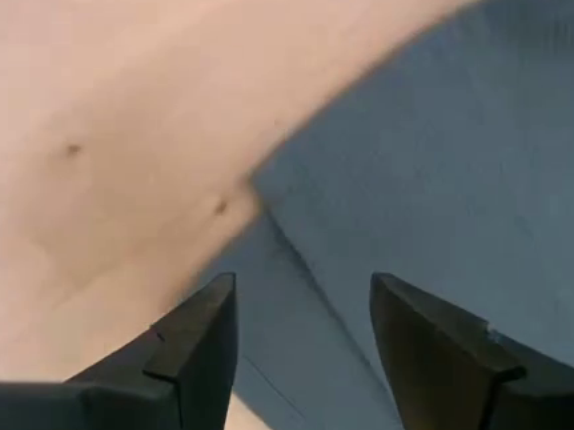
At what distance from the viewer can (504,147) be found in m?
0.195

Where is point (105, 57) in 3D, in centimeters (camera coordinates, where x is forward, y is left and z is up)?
(13.0, 5.6, 4.8)

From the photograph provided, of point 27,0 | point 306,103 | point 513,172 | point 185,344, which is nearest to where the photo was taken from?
point 185,344

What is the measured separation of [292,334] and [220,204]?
59mm

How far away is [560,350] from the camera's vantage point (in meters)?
0.229

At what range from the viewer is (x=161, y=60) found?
13.6 cm

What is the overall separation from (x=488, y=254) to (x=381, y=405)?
8.3 cm

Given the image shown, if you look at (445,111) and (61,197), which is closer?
(61,197)

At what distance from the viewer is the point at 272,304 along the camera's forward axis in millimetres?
162

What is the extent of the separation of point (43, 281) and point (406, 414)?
0.368ft

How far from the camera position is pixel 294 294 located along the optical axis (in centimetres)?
16.6

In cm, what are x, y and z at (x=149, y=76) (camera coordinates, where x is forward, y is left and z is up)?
(13.6, 4.4, 4.4)

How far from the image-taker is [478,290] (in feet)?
0.660

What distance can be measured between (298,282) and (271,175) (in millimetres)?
43

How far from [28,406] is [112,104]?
0.116 meters

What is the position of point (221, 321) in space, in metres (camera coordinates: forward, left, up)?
(0.080, 0.012, -0.020)

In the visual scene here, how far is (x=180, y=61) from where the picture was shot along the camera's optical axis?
138 millimetres

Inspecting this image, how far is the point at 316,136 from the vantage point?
160 mm

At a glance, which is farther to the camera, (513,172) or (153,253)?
(513,172)

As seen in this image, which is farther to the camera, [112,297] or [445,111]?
[445,111]

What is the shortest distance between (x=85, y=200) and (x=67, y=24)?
0.052 metres

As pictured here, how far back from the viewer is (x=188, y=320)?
0.077 meters

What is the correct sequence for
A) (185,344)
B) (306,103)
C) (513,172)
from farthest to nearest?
(513,172) > (306,103) > (185,344)
